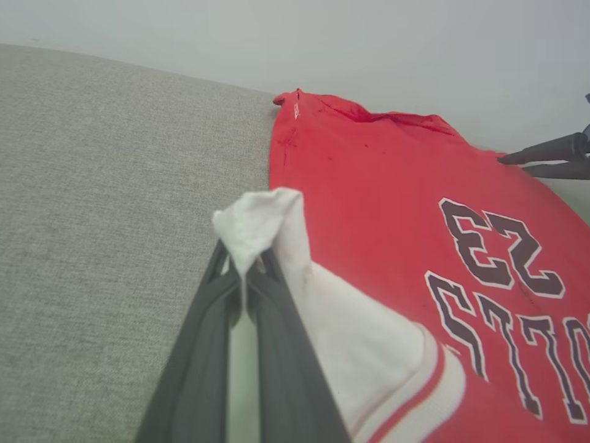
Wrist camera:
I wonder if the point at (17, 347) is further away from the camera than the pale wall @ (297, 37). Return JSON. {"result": false}
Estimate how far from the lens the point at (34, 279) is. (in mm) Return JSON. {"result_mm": 132}
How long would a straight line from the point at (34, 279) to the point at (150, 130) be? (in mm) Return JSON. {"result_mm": 147}
